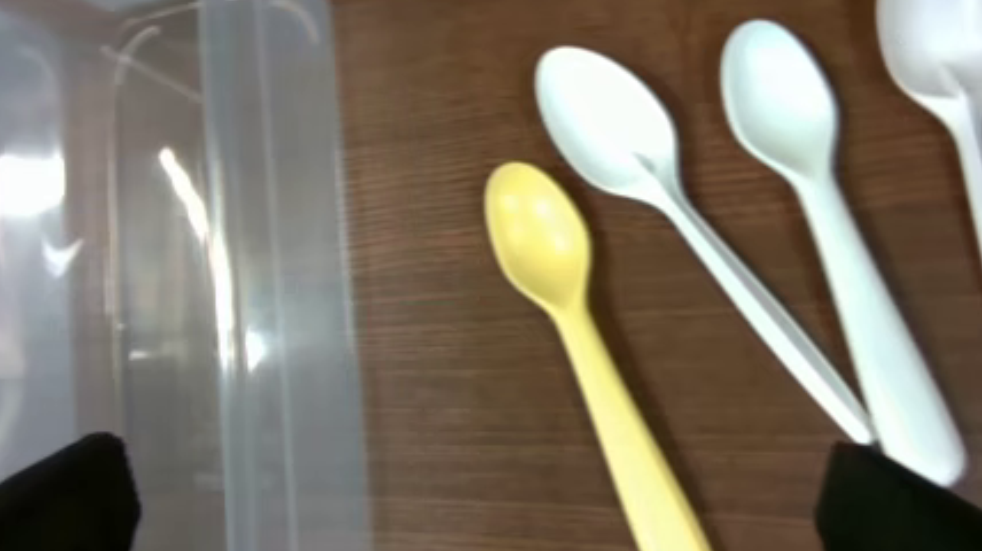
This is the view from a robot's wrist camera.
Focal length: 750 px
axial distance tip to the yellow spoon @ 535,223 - 6.6 inches
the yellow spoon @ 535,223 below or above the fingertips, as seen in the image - above
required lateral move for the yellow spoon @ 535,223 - right
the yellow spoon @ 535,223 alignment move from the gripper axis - right: 0.8 inches, down: 1.9 inches
